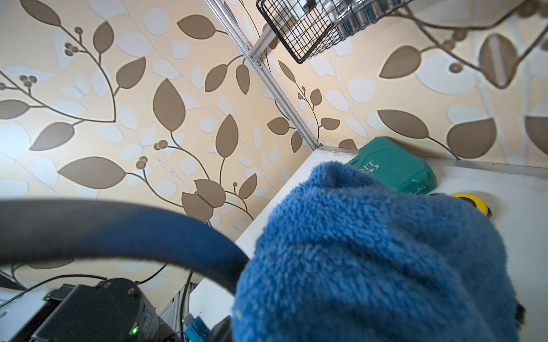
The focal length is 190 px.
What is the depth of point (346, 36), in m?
0.200
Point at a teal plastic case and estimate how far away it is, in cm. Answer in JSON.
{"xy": [402, 170], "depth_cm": 38.0}
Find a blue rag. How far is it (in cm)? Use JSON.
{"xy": [314, 284], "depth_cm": 5.4}
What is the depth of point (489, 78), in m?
0.274
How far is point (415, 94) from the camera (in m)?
0.367
